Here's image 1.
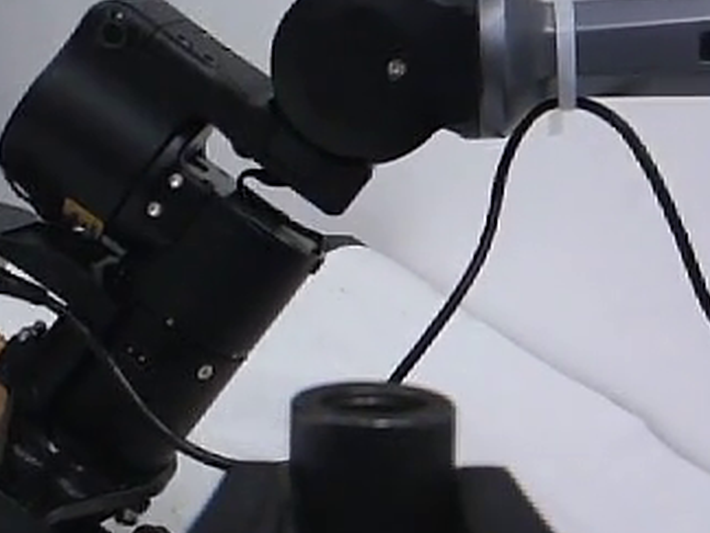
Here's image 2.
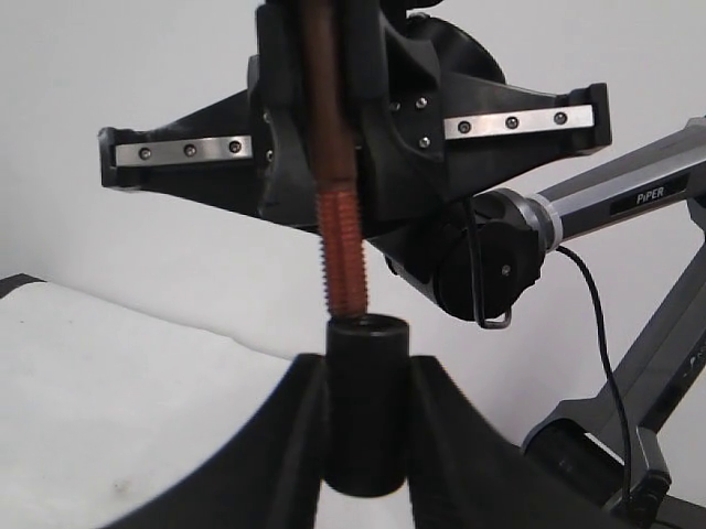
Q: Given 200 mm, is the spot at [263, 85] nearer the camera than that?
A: yes
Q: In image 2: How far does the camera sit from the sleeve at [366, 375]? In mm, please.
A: 104
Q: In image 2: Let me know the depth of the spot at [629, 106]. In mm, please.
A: 586
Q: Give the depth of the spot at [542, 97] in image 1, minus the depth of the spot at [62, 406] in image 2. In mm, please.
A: -195
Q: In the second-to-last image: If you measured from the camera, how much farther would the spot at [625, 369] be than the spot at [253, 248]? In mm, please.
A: 506
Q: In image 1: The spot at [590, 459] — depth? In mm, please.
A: 759
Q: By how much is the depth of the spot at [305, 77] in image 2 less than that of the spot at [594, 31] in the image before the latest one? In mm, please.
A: 229
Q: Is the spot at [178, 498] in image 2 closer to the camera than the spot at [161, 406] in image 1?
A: yes
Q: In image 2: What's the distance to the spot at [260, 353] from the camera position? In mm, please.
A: 775
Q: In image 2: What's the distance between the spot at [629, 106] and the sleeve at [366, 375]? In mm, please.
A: 588
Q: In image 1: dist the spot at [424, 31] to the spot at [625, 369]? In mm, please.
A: 580
